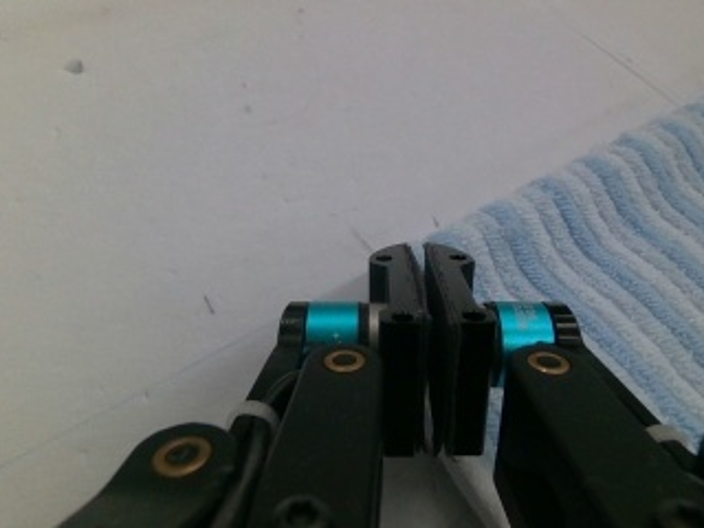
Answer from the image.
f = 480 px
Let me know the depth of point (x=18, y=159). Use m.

Estimated at 0.136 m.

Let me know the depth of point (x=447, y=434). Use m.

Estimated at 0.081 m.

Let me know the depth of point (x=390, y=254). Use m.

Estimated at 0.100 m.

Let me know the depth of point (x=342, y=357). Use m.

Estimated at 0.072 m.

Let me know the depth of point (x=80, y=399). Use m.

Estimated at 0.102 m.

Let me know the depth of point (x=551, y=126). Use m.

Estimated at 0.169 m.

